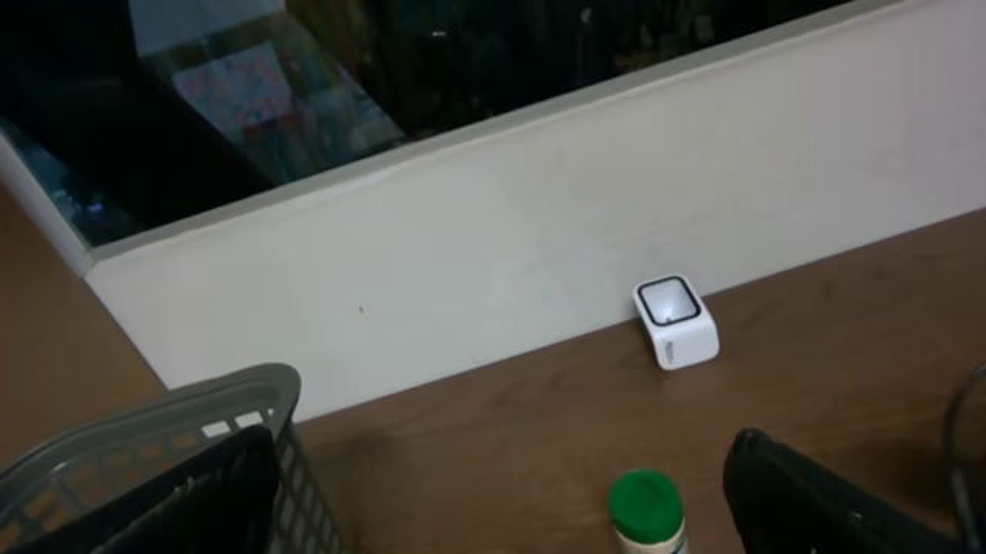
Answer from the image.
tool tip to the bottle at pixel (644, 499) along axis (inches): 9.8
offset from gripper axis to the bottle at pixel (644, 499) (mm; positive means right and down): 135, 310
